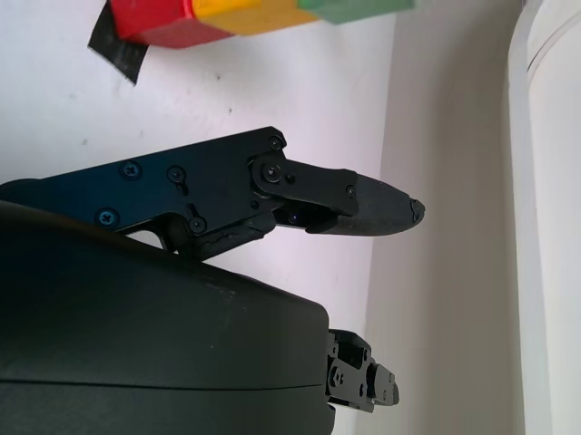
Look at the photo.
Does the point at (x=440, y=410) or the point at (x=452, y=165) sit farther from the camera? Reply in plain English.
The more distant is the point at (x=452, y=165).
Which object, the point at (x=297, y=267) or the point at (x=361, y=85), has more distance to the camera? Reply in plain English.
The point at (x=361, y=85) is further.
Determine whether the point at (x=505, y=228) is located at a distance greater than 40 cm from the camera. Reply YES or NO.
YES
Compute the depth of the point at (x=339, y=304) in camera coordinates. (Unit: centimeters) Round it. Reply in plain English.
48 cm from the camera.
